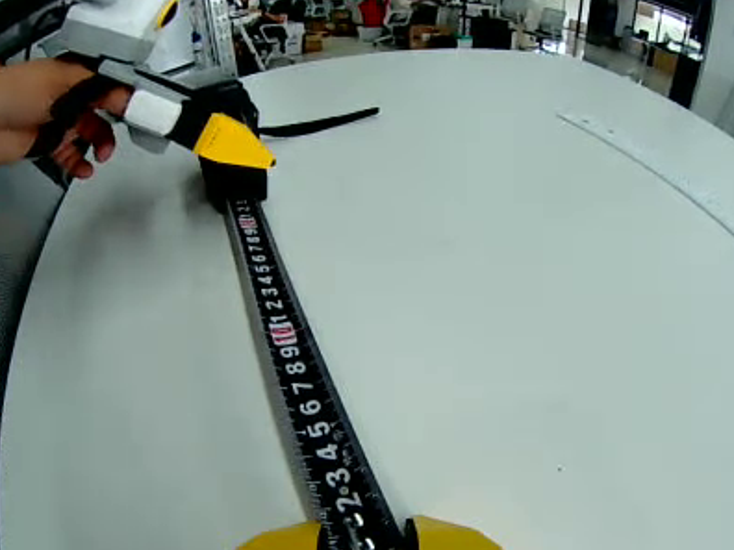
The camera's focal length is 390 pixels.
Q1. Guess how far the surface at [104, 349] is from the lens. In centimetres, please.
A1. About 17.8 cm.

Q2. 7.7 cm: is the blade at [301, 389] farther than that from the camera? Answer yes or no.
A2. Yes.

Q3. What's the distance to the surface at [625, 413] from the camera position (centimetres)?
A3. About 13.7 cm.

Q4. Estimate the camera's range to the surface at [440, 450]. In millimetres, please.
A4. About 134 mm.

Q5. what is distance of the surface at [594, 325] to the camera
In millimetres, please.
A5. About 175 mm.

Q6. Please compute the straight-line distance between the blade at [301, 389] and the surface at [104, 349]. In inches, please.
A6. About 4.9 in.

